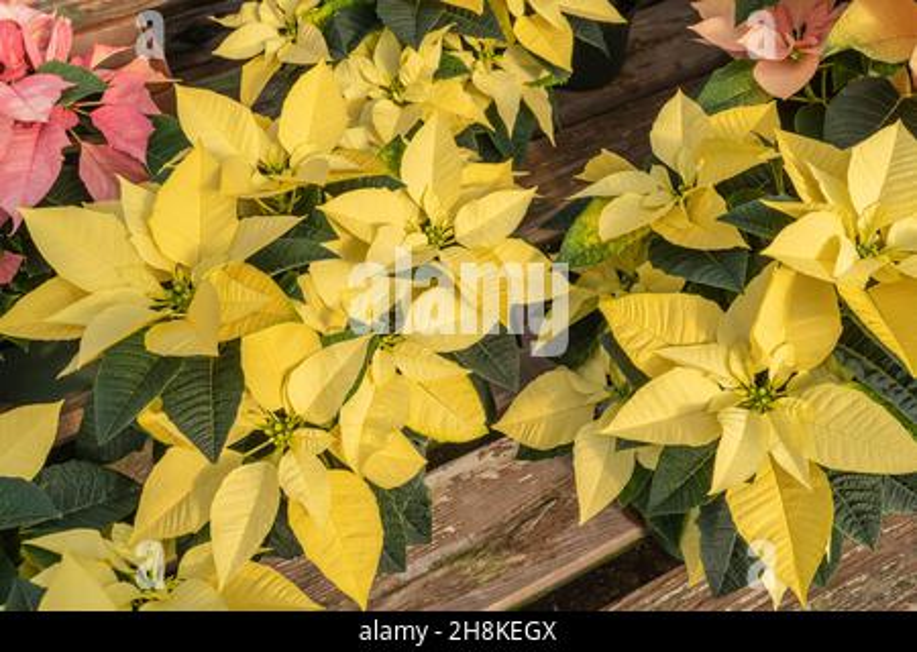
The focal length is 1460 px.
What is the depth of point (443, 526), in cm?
152.0
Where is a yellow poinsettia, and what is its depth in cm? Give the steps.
Location: (149, 577)
Endpoints: (27, 563), (316, 606)
Apparent size = √((316 − 27)² + (606 − 563)²) = 292 px
Actual size ≈ 22.0 cm
Depth = focal length × actual size / apparent size = 1460 × 22.0 / 292 = 110.0 cm
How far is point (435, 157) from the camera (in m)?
1.23
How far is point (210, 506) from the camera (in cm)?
113.6
